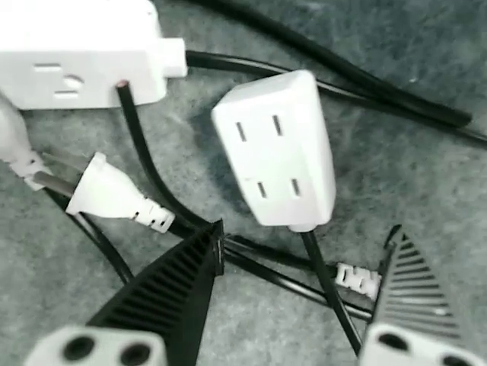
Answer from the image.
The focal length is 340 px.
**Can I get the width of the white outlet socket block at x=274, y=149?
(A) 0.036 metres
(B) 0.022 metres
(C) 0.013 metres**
A

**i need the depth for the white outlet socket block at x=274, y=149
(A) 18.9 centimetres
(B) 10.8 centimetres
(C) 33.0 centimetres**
B

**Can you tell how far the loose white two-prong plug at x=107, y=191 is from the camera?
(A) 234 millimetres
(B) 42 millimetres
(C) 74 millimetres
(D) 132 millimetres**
D

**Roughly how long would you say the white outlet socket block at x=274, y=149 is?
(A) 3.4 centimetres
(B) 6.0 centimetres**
B

